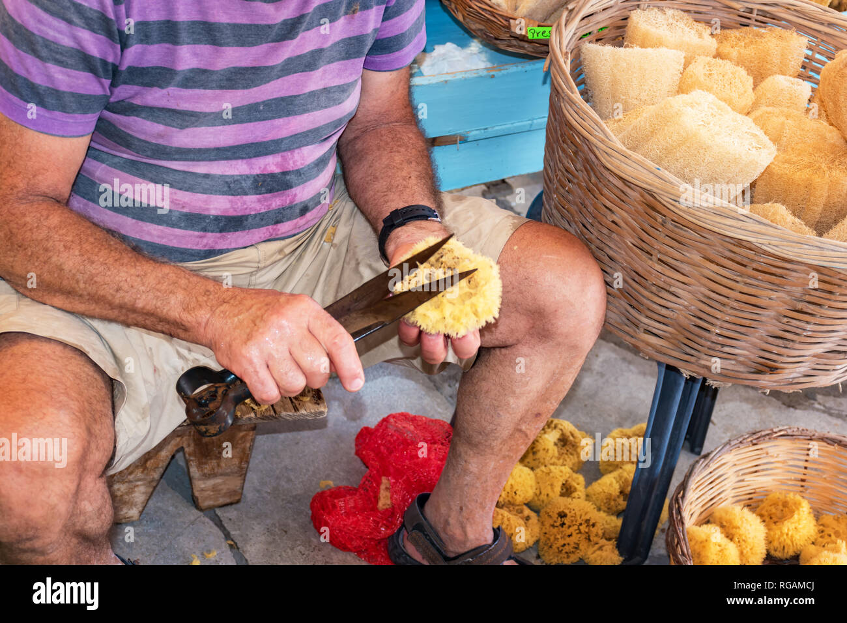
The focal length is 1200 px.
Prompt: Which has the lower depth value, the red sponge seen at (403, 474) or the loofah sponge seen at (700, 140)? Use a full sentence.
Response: For the red sponge seen at (403, 474) versus the loofah sponge seen at (700, 140), closer to the camera is the loofah sponge.

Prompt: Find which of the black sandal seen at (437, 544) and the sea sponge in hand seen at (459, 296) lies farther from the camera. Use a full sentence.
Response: Depth comparison of the black sandal seen at (437, 544) and the sea sponge in hand seen at (459, 296): the farther is the black sandal.

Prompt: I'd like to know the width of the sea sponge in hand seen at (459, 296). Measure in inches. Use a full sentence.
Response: The real-world width of the sea sponge in hand seen at (459, 296) is close to 4.2 in.

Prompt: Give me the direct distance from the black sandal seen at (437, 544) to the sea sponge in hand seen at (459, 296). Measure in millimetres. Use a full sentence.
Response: Measured in 3D, the distance from the black sandal seen at (437, 544) to the sea sponge in hand seen at (459, 296) is 378 mm.

